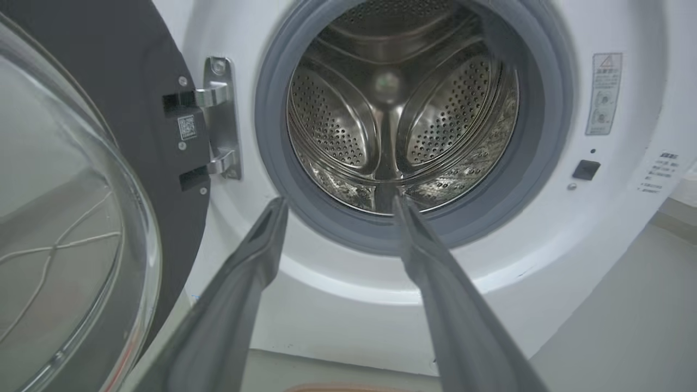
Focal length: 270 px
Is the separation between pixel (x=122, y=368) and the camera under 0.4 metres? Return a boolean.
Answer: true
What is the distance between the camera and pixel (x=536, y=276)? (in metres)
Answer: Looks like 0.357 metres.
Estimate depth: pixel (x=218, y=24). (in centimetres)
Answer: It's roughly 26.0 centimetres from the lens.
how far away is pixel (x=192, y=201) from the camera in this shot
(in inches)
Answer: 11.1 inches from the camera.
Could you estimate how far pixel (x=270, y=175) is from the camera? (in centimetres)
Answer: Roughly 34.1 centimetres from the viewpoint.
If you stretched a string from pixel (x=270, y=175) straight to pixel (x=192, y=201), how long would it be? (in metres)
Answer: Approximately 0.094 metres.
